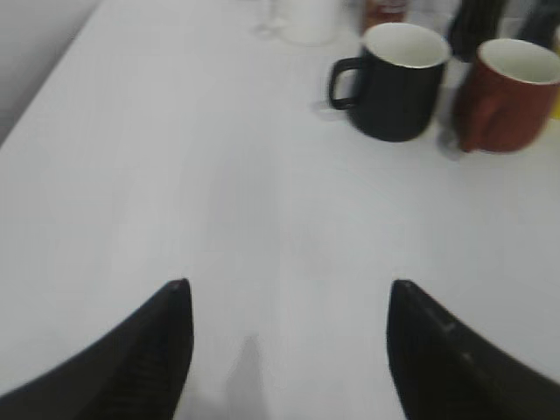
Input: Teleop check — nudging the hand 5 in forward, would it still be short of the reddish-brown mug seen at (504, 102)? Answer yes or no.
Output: yes
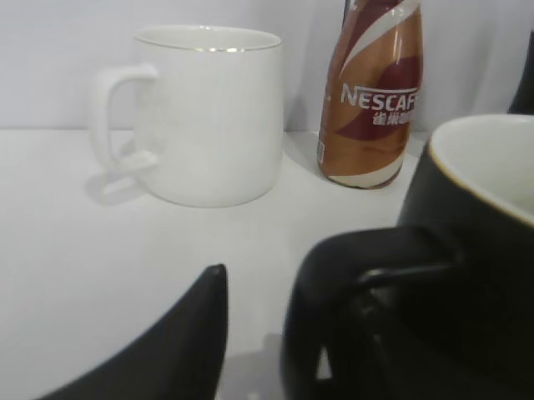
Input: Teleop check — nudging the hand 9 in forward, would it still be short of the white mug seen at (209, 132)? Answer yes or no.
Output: no
